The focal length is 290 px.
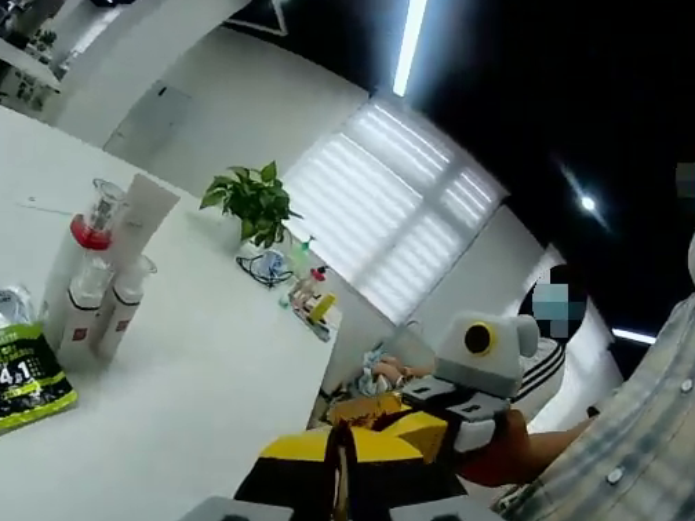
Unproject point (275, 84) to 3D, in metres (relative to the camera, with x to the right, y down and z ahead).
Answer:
(-0.748, -1.924, 2.672)

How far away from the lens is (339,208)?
2.588 meters

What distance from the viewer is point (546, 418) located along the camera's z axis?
2308mm

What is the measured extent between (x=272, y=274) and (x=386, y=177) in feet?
6.124

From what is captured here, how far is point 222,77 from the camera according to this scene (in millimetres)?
2654

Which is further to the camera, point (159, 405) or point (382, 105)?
point (382, 105)

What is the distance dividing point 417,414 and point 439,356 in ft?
0.310

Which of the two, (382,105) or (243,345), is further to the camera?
(382,105)

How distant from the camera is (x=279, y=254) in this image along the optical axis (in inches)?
50.40

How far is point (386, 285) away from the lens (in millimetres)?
2551

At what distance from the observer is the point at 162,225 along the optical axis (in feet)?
2.320

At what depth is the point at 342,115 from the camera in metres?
2.664

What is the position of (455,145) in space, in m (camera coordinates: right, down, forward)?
(1.100, -1.200, 2.684)

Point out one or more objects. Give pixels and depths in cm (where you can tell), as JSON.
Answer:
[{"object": "potted plant", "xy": [254, 203], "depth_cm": 102.8}, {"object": "pump bottle", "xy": [75, 263]}, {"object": "tall white tube", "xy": [144, 219], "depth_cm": 22.4}, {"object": "checked sleeve", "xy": [654, 400]}, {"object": "white table", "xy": [179, 386], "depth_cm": 28.6}]

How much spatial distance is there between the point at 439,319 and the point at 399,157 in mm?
1555

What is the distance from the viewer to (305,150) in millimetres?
2616

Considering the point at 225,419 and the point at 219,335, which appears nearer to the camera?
the point at 225,419

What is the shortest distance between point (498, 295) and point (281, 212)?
231.7 centimetres
